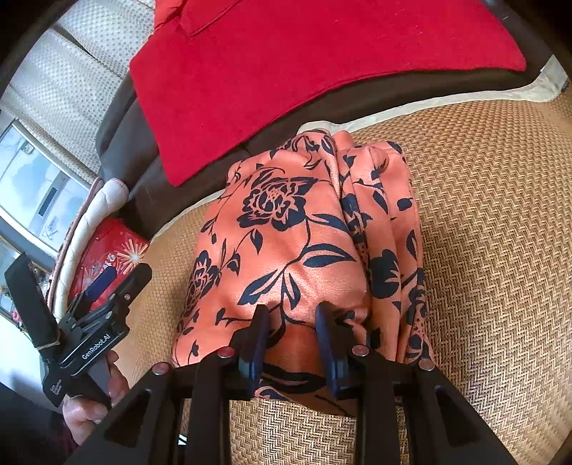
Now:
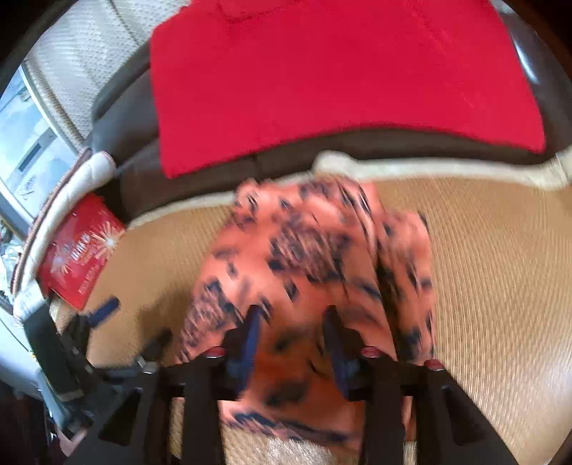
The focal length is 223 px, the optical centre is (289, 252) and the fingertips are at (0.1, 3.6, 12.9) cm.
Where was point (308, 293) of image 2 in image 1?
[273, 237]
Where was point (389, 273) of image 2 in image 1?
[353, 201]
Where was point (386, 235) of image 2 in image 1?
[347, 165]
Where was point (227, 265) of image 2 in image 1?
[211, 236]
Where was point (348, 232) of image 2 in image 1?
[311, 173]
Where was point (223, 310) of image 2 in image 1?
[209, 273]
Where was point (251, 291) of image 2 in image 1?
[225, 248]
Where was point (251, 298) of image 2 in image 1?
[227, 256]
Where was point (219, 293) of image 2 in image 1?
[207, 261]
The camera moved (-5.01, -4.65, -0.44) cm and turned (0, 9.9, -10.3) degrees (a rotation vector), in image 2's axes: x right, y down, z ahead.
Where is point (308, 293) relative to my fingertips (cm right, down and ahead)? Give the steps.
In image 1: (273, 237)
Lens distortion: small
Without the rotation = (273, 237) rotated by (0, -9.9, 10.3) degrees = (237, 230)
Parallax in x = 237 − 308 = -71 px
Pixels from centre = 237 − 289 = -52 px
Depth = (focal length × move right − pixels from centre × move ahead) ÷ parallax = (223 × (-5.01) − (-52) × (-0.44)) ÷ (-71) = (-1117.23 − 22.88) ÷ (-71) = -1140.11 ÷ (-71) = 16.1 cm
Right of the camera = (x − centre x) × depth ÷ focal length = (308 − 289) × 16.1 ÷ 223 = 1.4 cm
Down from the camera = (y − centre y) × depth ÷ focal length = (293 − 252) × 16.1 ÷ 223 = 3.0 cm
From the fingertips = (right, down, depth) − fingertips = (1.4, 3.0, 16.1) − (0.1, 3.6, 12.9) = (1.3, -0.6, 3.2) cm
Between the fingers? no
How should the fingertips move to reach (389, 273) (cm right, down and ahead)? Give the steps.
In image 1: (353, 201)
Lens distortion: small
Without the rotation = (353, 201) rotated by (0, -9.9, 10.3) degrees = (321, 211)
Parallax in x = 321 − 389 = -68 px
Pixels from centre = 321 − 289 = 32 px
Depth = (focal length × move right − pixels from centre × move ahead) ÷ parallax = (223 × (-5.01) − 32 × (-0.44)) ÷ (-68) = (-1117.23 − (-14.08)) ÷ (-68) = -1103.15 ÷ (-68) = 16.2 cm
Right of the camera ≈ 7.9 cm
Down from the camera ≈ 1.7 cm
From the fingertips = (right, down, depth) − fingertips = (7.9, 1.7, 16.2) − (0.1, 3.6, 12.9) = (7.8, -1.9, 3.3) cm
Between the fingers? no
